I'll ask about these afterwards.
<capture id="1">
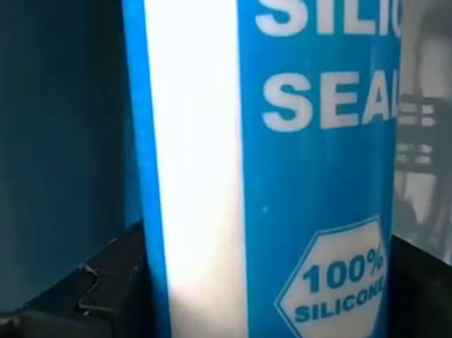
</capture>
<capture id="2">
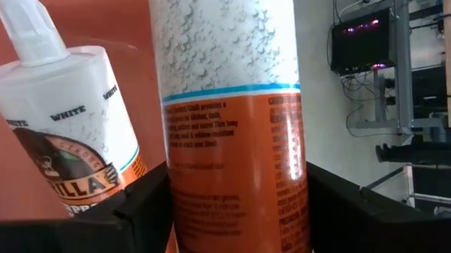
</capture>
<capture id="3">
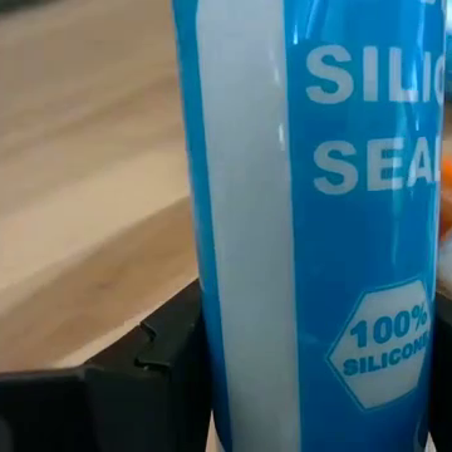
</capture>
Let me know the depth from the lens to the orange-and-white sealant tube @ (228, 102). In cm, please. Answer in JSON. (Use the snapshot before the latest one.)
{"value_cm": 6.8}

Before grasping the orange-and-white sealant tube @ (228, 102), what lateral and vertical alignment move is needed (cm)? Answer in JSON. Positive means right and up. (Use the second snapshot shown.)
{"right_cm": -0.6, "up_cm": 3.8}

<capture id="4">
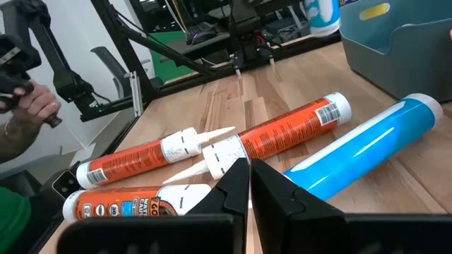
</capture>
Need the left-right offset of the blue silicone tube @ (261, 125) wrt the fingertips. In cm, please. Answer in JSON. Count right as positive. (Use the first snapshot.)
{"right_cm": -0.7}

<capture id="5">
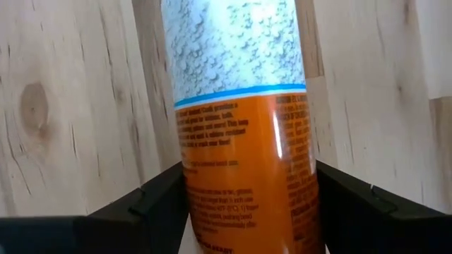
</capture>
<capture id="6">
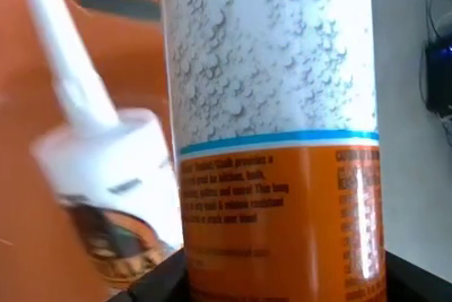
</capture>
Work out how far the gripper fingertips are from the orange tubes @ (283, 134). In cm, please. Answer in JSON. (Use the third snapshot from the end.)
{"value_cm": 22.1}

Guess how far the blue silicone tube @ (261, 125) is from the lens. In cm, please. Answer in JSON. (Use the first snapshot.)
{"value_cm": 6.1}

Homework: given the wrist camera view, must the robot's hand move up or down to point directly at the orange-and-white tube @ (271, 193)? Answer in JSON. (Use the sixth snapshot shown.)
{"value": "up"}

